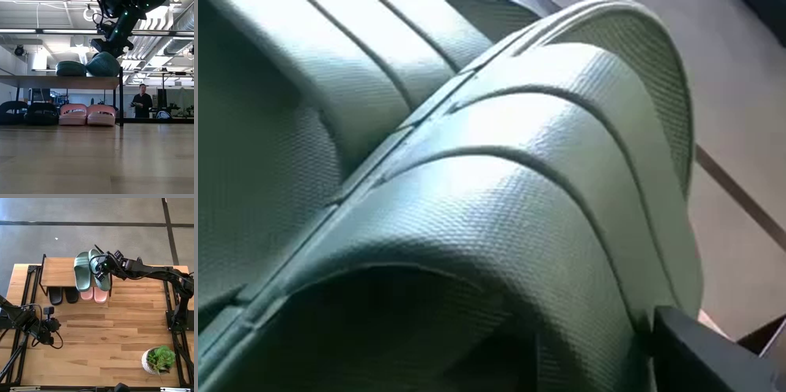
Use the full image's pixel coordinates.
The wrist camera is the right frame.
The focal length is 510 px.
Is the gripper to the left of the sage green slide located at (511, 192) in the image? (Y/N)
N.
